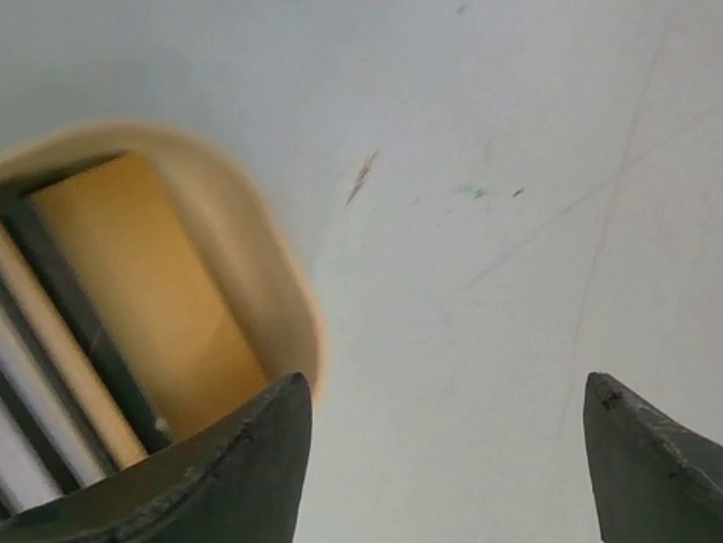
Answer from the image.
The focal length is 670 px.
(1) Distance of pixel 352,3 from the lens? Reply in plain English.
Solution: From the viewpoint of this photo, pixel 352,3 is 24.3 centimetres away.
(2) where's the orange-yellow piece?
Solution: it's inside the beige container, right next to a dark strip.
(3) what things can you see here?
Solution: a beige container holding a flat orange-yellow piece and some dark and pale strips, a scuffed pale surface, and two dark gripper fingers.
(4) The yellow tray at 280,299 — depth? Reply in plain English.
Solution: Along the camera's viewing axis, the yellow tray at 280,299 is 23.2 centimetres out.
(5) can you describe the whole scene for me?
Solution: the camera looks down past two dark gripper fingers at a pale grey surface with scratches and small marks on it. on the left there's part of a blurry beige container with rounded corners, with an orange-yellow piece and some dark and light strips inside. the rest of the surface is mostly empty.
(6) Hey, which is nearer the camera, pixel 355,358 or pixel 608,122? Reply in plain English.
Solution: In the comparison between pixel 355,358 and pixel 608,122, the closer to the camera is pixel 355,358.
